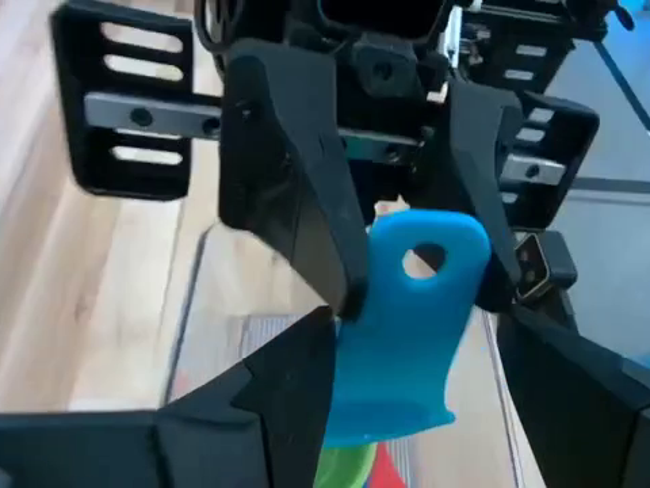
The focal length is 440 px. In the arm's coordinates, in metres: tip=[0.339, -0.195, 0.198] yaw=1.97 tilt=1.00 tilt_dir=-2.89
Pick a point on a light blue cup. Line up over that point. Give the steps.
Light blue cup: at (405, 326)
Where the gripper would land: (417, 325)
Error right in the picture: about -0.004 m
Error up in the picture: about -0.003 m
Picture right, in the arm's axes = (cos(yaw), sin(yaw)) = (cos(1.97), sin(1.97)) = (-0.389, 0.921)
Picture up, in the arm's axes = (-sin(yaw), cos(yaw)) = (-0.921, -0.389)
Move = error right * picture right + error up * picture up = -0.004 * (-0.389, 0.921) + (-0.003) * (-0.921, -0.389) = (0.004, -0.003) m
New position = tip + move = (0.339, -0.195) + (0.004, -0.003) = (0.343, -0.198) m
Distance to move = sqrt(0.004^2 + (-0.003)^2) = 0.005 m
Lined up to begin with (within 0.02 m)? 0.005 < 0.02, so yes
